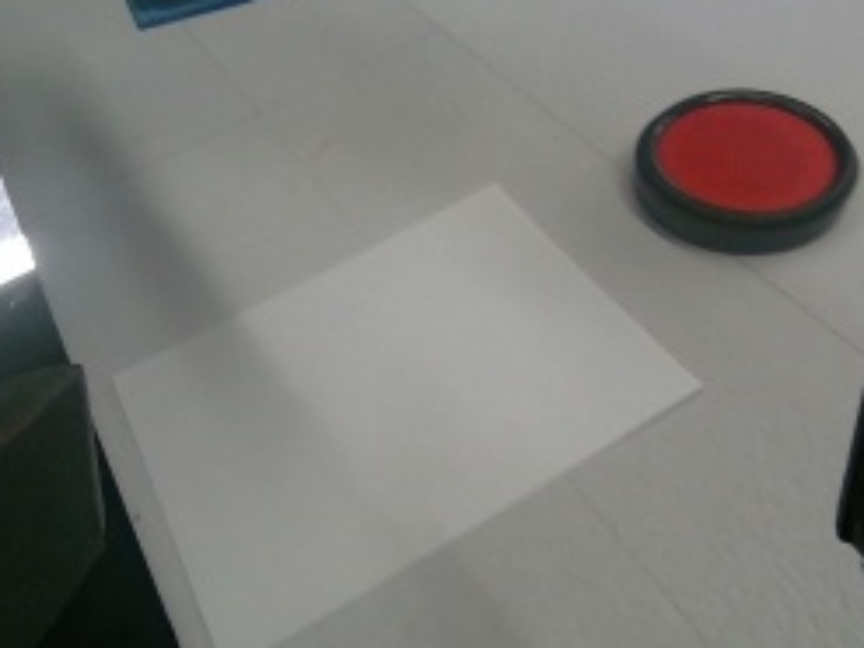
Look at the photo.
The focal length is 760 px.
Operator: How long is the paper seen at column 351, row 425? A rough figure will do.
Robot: 15 centimetres
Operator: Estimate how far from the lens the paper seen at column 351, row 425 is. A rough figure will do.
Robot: 22 centimetres
